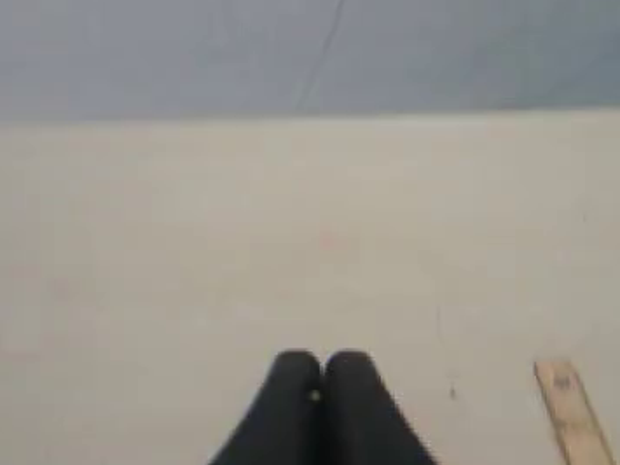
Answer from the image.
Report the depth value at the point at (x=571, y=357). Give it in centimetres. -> approximately 42.8 cm
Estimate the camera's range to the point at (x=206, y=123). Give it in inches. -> approximately 27.5 in
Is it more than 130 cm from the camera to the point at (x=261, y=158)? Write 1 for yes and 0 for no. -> 0
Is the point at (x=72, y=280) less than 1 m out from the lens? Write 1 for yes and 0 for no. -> 1
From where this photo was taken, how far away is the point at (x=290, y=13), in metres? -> approximately 0.711 m
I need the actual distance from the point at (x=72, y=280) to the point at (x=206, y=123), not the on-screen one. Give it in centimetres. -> approximately 22.7 cm
